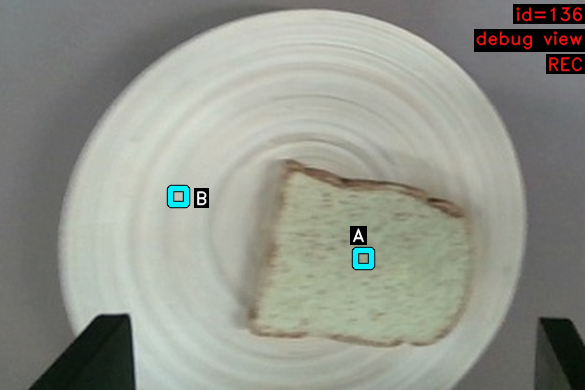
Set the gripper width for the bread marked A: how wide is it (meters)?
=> 0.142
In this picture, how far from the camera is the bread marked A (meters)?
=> 0.469
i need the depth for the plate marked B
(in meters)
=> 0.446
